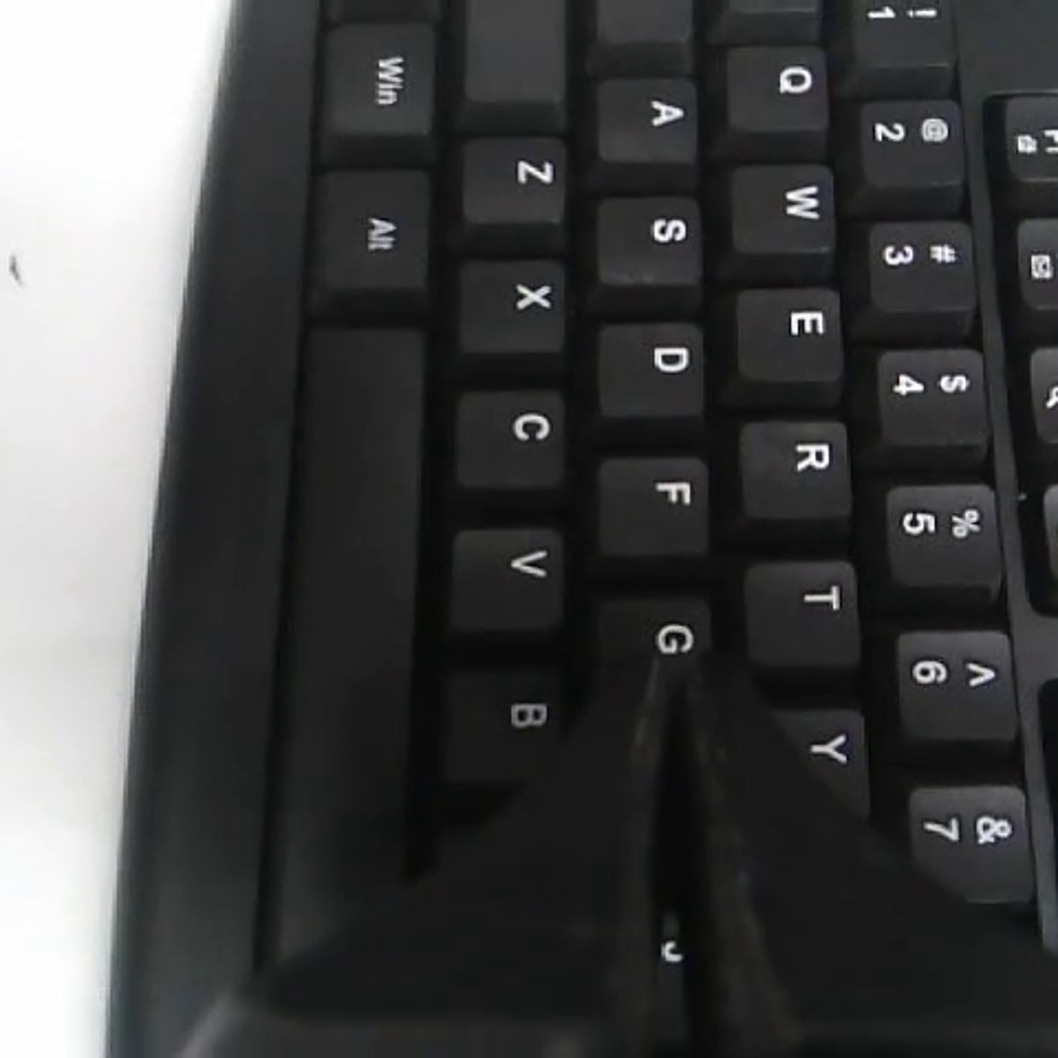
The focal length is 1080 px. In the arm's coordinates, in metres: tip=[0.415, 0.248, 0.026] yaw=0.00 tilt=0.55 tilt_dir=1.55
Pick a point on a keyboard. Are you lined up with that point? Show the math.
Keyboard: at (624, 329)
Spot straight below the gripper: (668, 779)
Gap right in the picture ≈ -0.007 m
Gap up in the picture ≈ 0.059 m
Picture right, in the arm's axes = (cos(yaw), sin(yaw)) = (cos(0.00), sin(0.00)) = (1.000, 0.000)
Picture up, in the arm's axes = (-sin(yaw), cos(yaw)) = (0.000, 1.000)
Move = gap right × picture right + gap up × picture up = -0.007 × (1.000, 0.000) + 0.059 × (0.000, 1.000) = (-0.007, 0.059) m
New position = tip + move = (0.415, 0.248) + (-0.007, 0.059) = (0.408, 0.307) m
Length of the move = √((-0.007)² + 0.059²) = 0.059 m
Lined up (within 0.02 m)? 0.059 ≥ 0.02, so no
